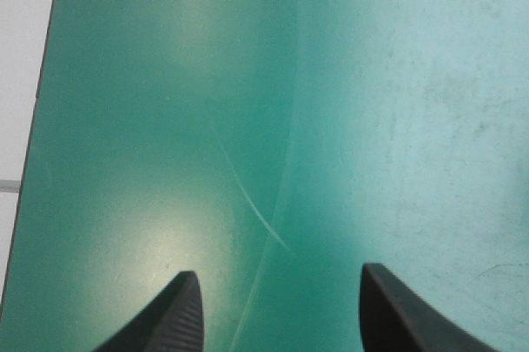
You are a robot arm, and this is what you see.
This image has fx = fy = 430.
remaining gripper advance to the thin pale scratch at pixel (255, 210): 17.6 centimetres
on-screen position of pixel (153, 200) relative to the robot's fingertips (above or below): above
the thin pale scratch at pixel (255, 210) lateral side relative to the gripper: left
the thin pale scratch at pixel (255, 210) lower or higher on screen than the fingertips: higher
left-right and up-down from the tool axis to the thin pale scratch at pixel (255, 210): 1.3 centimetres to the left, 5.1 centimetres down
